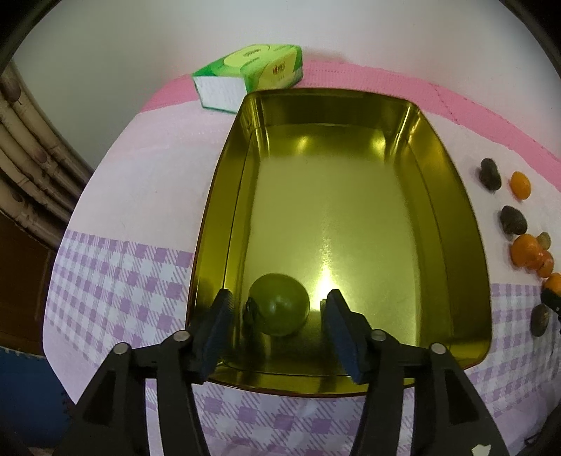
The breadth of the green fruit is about 31 mm.
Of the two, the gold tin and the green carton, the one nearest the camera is the gold tin.
